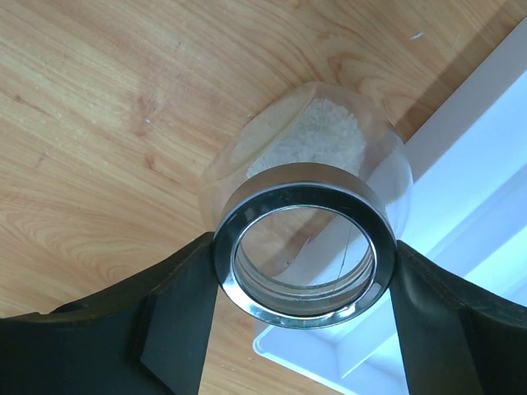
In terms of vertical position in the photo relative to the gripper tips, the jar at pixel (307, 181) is further up.
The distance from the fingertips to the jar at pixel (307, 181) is 1.7in.
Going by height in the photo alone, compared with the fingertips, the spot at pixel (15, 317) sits lower.
